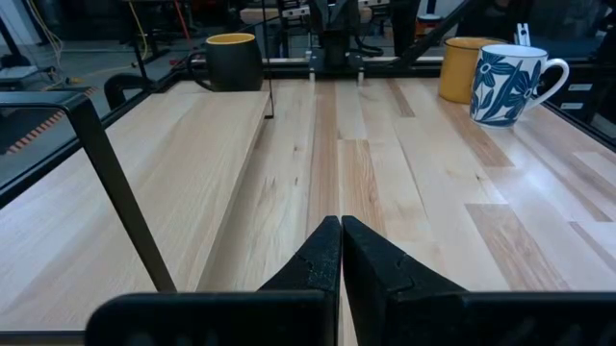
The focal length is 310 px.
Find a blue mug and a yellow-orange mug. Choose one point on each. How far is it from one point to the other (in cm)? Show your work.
Blue mug: pixel (512, 65), depth ≈ 42.3 cm
Yellow-orange mug: pixel (463, 47), depth ≈ 52.3 cm
Gap across the image ≈ 6.9 cm
Depth gap = 52.3 − 42.3 = 10.0 cm
Distance = √(gap across the image² + depth gap²) = √(6.9² + 10.0²) = 12.1 cm
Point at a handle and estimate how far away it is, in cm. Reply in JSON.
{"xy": [559, 62], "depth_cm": 42.7}
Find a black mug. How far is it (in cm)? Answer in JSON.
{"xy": [234, 62], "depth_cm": 54.4}
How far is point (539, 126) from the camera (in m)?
0.49
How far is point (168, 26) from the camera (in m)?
4.36
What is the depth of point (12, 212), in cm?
27.2
